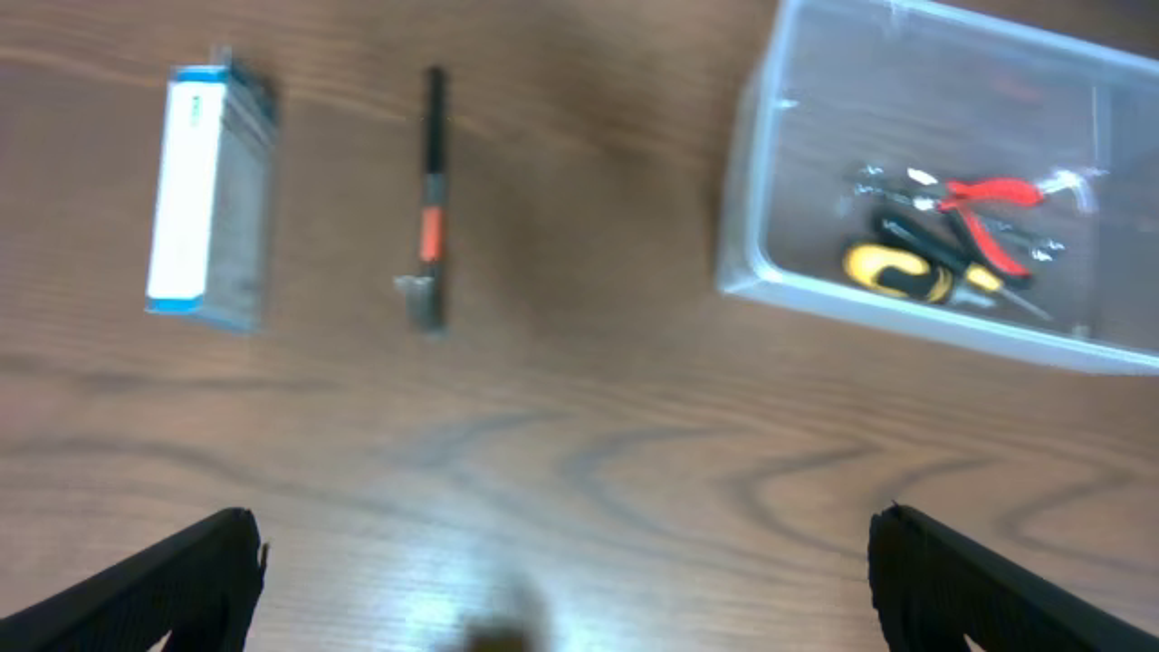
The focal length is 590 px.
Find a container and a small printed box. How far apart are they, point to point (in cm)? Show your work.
Container: at (899, 87), depth ≈ 44.3 cm
Small printed box: at (207, 263), depth ≈ 30.6 cm
Difference in the image plane ≈ 46.2 cm
Depth difference = 44.3 - 30.6 = 13.7 cm
Distance = √(difference in the image plane² + depth difference²) = √(46.2² + 13.7²) = 48.2 cm
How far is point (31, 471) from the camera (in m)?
0.345
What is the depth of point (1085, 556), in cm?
41.1
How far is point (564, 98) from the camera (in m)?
0.415
